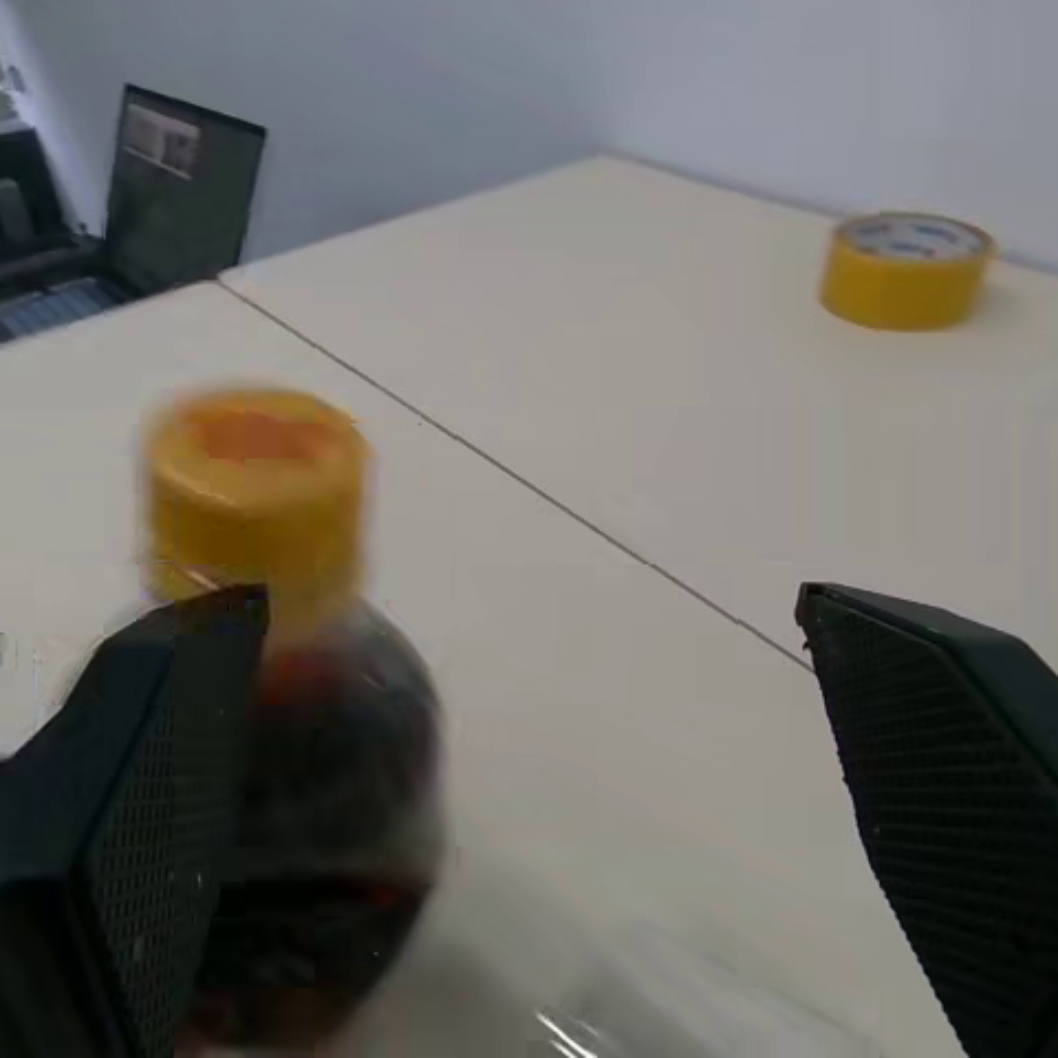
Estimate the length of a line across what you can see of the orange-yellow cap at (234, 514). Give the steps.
Real size ~ 2.6 cm
Edge pixels: (148, 514), (360, 514)
Size in the image = 360 - 148 = 212 px
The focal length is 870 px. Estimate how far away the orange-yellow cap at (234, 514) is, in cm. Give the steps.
Depth = focal length * real size / size in the image = 870 * 2.6 / 212 = 10.7 cm
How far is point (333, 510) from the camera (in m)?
0.11
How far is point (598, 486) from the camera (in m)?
0.39
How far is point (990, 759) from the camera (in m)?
0.07
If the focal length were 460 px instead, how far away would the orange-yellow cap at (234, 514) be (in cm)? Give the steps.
Depth = focal length * real size / size in the image = 460 * 2.6 / 212 = 5.6 cm
